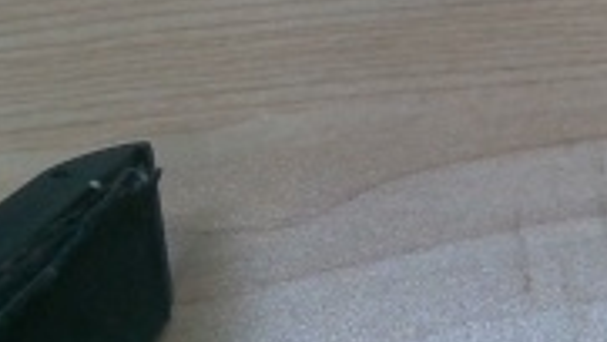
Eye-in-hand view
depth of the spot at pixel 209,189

10.8 cm

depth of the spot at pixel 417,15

11.4 cm

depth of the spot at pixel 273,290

10.1 cm

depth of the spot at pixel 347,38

11.4 cm

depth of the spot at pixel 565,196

9.8 cm

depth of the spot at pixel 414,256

9.9 cm

